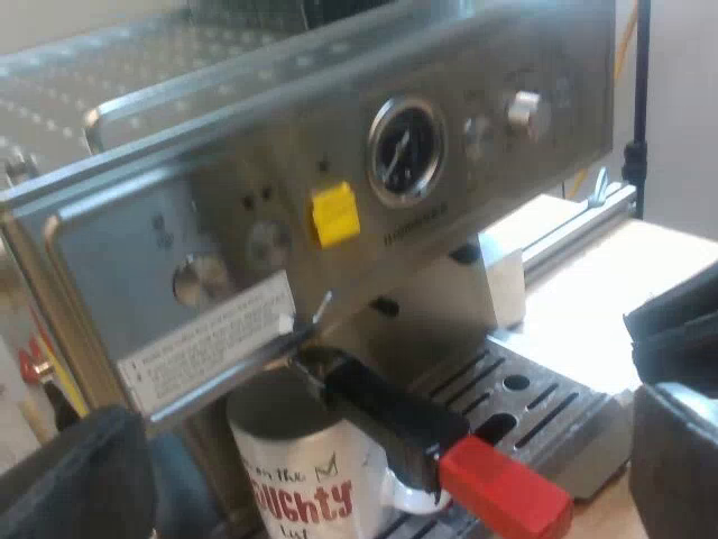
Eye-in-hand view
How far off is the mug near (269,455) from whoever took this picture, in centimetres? That's 34.6 centimetres.
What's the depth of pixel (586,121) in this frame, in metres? That's 0.359 metres.
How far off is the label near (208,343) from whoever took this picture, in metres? 0.247 metres from the camera.
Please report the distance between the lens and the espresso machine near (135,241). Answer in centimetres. Its depth is about 21.7 centimetres.
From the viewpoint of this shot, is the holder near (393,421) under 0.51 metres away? Yes
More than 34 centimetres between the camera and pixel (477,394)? Yes
